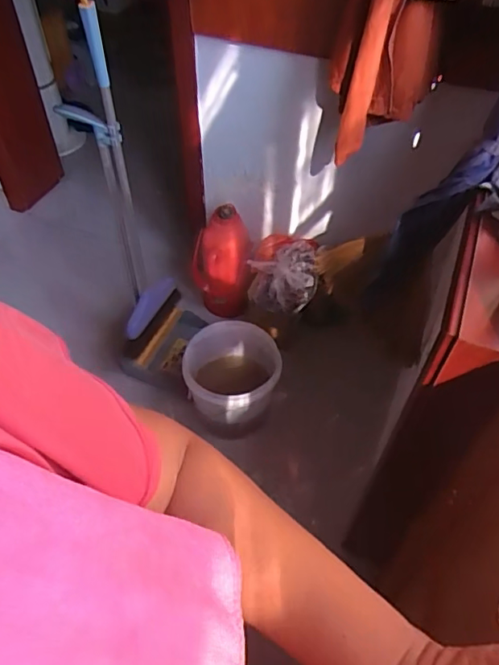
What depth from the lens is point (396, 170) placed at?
4.378 feet

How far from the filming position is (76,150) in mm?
2259

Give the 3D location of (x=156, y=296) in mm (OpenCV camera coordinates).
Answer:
(-276, -108, 1574)

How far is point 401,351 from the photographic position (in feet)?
3.846

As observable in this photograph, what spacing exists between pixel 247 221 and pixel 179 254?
400mm

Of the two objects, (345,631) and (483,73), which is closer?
(345,631)

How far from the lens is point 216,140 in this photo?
4.885ft

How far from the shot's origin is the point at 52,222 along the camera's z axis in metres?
2.032

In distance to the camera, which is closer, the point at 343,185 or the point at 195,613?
the point at 195,613

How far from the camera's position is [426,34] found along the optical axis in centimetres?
95.2

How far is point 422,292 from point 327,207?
1.948 ft

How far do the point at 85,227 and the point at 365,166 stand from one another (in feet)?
3.783

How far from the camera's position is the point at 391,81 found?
1.022 meters

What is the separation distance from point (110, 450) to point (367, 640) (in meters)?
0.203

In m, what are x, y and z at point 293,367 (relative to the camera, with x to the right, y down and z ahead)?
(0.140, 0.109, 1.695)

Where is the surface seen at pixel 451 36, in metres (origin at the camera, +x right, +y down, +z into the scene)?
(0.364, -0.535, 0.942)

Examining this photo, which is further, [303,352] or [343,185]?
[303,352]

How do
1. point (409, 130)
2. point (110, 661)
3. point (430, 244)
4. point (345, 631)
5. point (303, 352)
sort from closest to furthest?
point (110, 661), point (345, 631), point (430, 244), point (409, 130), point (303, 352)

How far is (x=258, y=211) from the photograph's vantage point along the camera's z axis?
5.399 feet

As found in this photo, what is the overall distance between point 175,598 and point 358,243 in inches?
40.72

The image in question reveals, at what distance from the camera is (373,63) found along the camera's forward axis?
100.4 centimetres

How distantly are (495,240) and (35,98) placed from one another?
5.850 feet

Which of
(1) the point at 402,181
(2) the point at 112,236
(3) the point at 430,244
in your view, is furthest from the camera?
(2) the point at 112,236
